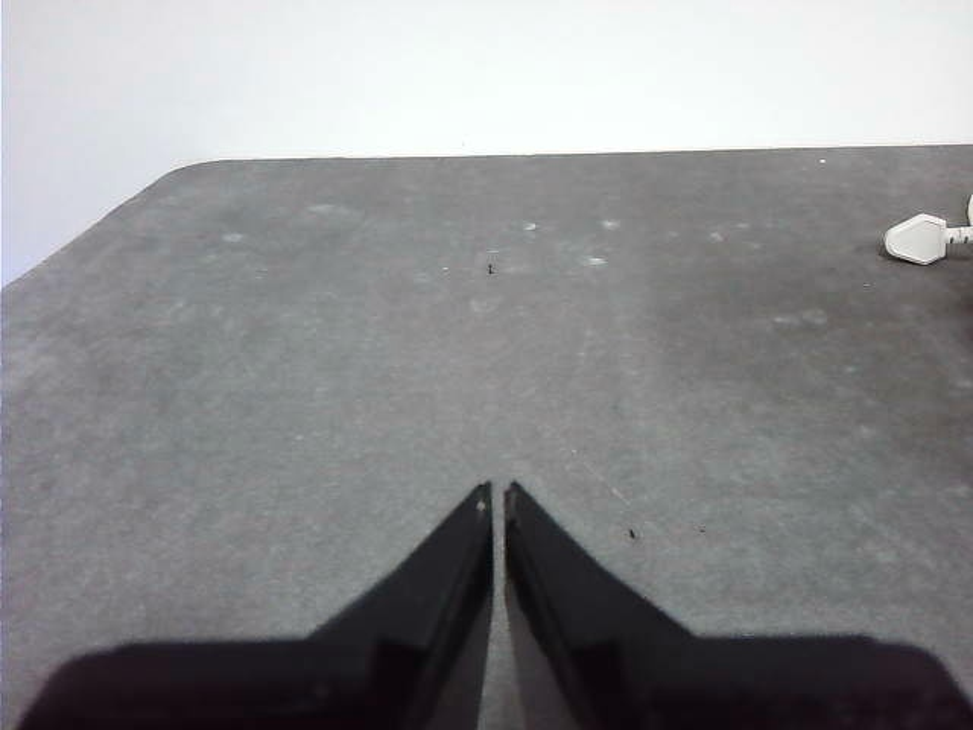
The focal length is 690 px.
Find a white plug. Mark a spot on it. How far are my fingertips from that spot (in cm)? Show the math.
Where the fingertips would meet: pixel (497, 505), depth ≈ 13.3 cm
White plug: pixel (920, 239), depth ≈ 46.3 cm
Forward = object depth - fingertip depth = 46.3 - 13.3 = 33.0 cm
Right of the fingertips ≈ 28.2 cm
Down from the fingertips ≈ -11.1 cm
Straight-line distance = sqrt(forward^2 + right^2 + down^2) = sqrt(33.0^2 + 28.2^2 + (-11.1)^2) = 44.8 cm
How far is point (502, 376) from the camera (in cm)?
36.5
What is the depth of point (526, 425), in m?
0.330
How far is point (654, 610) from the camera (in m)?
0.084
